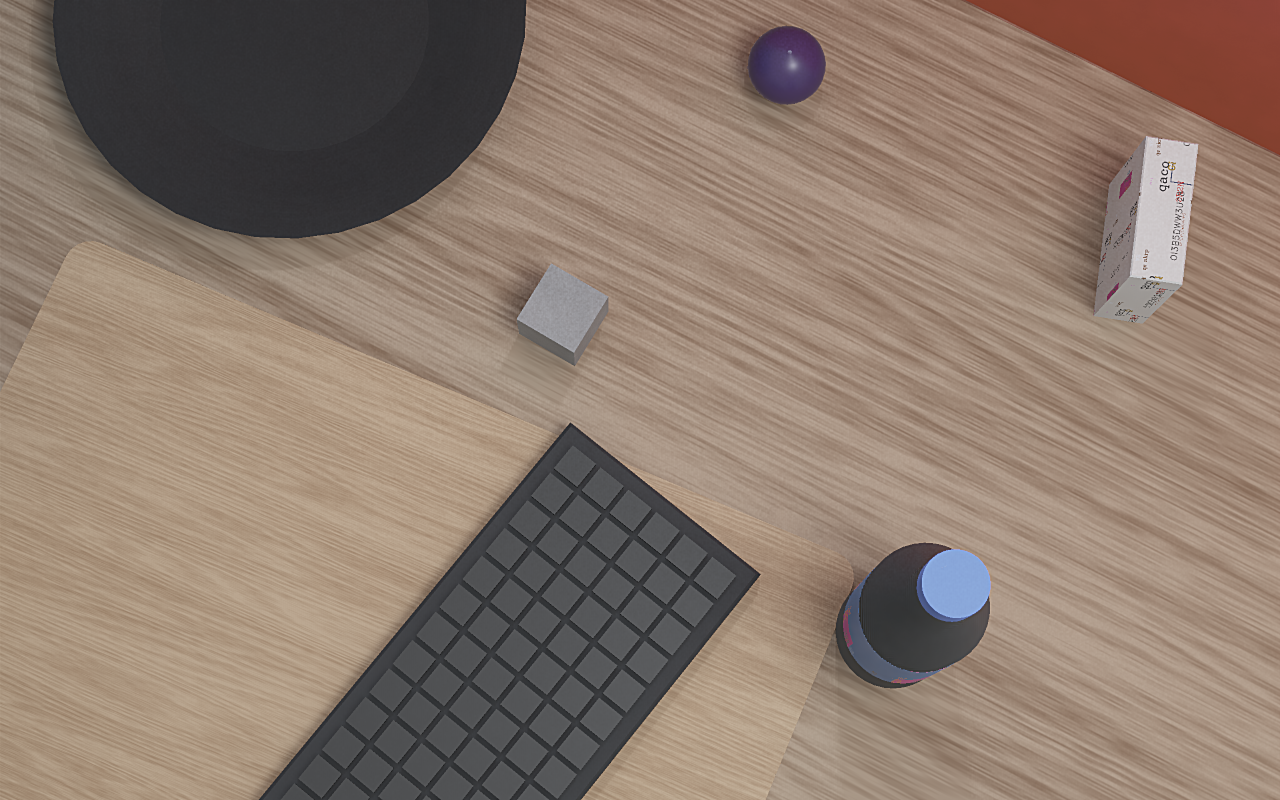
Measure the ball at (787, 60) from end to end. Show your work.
Real size ~ 4.2 cm
Opposite edges: (787, 26), (787, 104)
Size in the image = 104 - 26 = 78 px
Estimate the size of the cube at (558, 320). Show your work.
Real size ~ 4.1 cm
Opposite edges: (543, 347), (581, 282)
Size in the image = sqrt((581 - 543)**2 + (347 - 282)**2) = 75 px
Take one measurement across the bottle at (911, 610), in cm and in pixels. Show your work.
Real size ~ 5.8 cm
Opposite edges: (872, 571), (960, 659)
Size in the image = sqrt((960 - 872)**2 + (659 - 571)**2) = 124 px
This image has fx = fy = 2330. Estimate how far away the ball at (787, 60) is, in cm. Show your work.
Distance from the camera = focal length * real size / size in the image = 2330 * 4.2 / 78 = 125.5 cm
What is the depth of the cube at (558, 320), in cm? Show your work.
Distance from the camera = focal length * real size / size in the image = 2330 * 4.1 / 75 = 127.4 cm
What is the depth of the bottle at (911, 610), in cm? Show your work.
Distance from the camera = focal length * real size / size in the image = 2330 * 5.8 / 124 = 109.0 cm
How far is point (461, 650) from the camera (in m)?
1.22
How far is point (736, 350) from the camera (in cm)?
126.8
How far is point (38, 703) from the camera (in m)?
1.23
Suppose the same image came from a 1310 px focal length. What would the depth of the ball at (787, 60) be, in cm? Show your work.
Distance from the camera = focal length * real size / size in the image = 1310 * 4.2 / 78 = 70.5 cm
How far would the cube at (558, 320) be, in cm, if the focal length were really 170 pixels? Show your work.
Distance from the camera = focal length * real size / size in the image = 170 * 4.1 / 75 = 9.3 cm
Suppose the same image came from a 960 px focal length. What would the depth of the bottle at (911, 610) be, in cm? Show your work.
Distance from the camera = focal length * real size / size in the image = 960 * 5.8 / 124 = 44.9 cm
